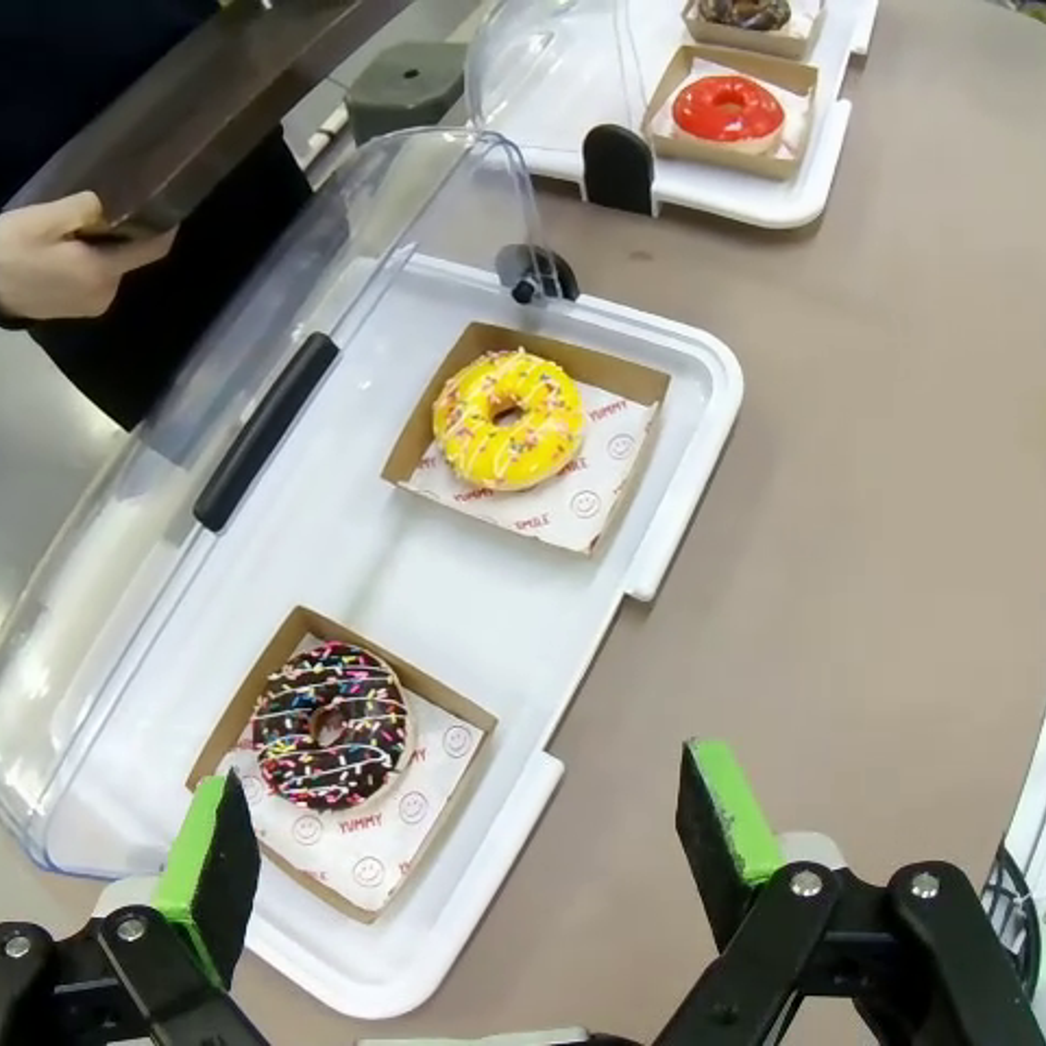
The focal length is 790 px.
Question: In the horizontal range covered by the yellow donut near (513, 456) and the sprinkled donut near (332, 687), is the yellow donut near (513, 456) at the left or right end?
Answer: right

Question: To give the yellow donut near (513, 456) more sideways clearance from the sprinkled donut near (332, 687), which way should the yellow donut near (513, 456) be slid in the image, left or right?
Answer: right

